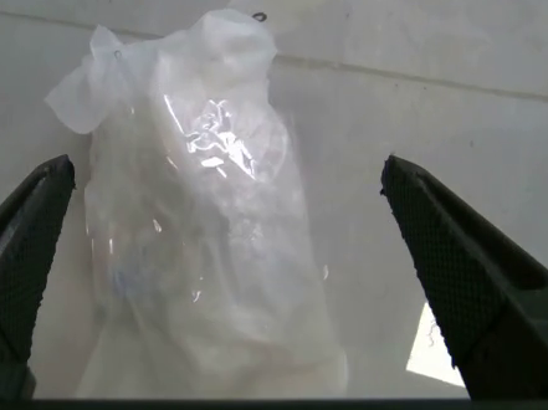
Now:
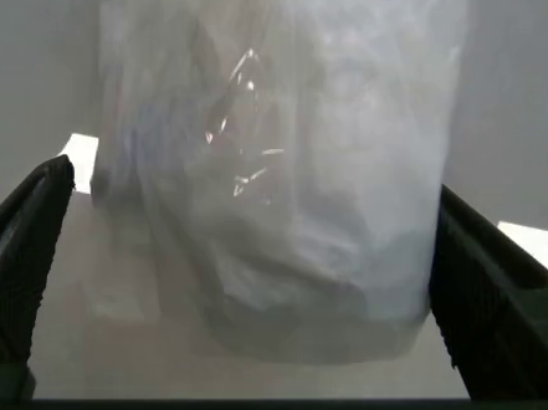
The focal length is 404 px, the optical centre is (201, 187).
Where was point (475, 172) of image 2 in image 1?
[361, 301]
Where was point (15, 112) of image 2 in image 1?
hidden
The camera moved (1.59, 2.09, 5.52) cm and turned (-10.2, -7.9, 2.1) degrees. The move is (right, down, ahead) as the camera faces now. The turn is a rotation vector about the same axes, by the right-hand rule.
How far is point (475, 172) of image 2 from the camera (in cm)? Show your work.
Match in image 1: (361, 301)
Lens distortion: small
Corrected for the turn = (361, 301) rotated by (10.2, 7.9, -2.1) degrees = (426, 224)
Shift in y = 224 - 172 = 52 px
Pixels from centre = 224 - 187 = 37 px
Depth = (focal length * move down - pixels from centre * move ahead) / shift = (404 * 2.09 - 37 * 5.52) / 52 = (844.36 - 204.24) / 52 = 640.12 / 52 = 12.3 cm
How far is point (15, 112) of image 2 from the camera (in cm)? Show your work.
Match in image 1: hidden, so can't triangulate
Depth by eye ≈ 14.8 cm
